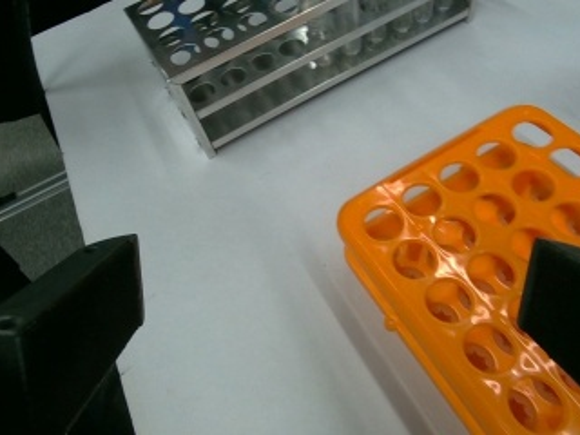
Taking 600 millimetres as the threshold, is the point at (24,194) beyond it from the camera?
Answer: Yes
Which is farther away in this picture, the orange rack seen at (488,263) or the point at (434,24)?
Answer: The point at (434,24)
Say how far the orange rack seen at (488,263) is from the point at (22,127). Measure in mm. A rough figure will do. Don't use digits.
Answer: One thousand seven hundred nineteen millimetres
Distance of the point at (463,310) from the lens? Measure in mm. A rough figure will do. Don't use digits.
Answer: One hundred fifty-eight millimetres
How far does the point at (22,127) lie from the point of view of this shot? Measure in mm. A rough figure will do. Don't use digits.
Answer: One thousand four hundred fifty-seven millimetres
